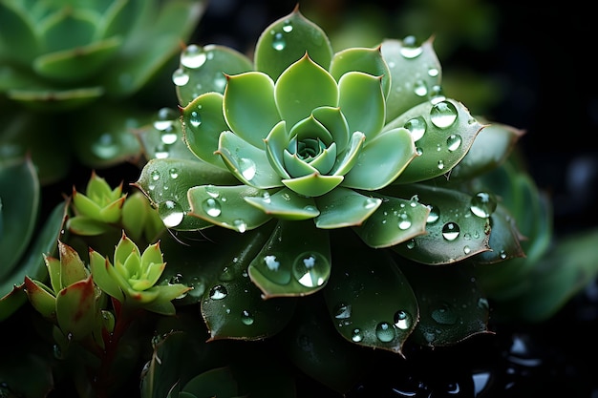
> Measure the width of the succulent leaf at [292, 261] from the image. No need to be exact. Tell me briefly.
2 centimetres wide.
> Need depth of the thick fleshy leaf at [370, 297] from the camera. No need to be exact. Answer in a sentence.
The depth is 26 centimetres.
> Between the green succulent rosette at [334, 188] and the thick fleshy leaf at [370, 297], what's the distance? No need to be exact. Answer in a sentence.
I get 3 centimetres.
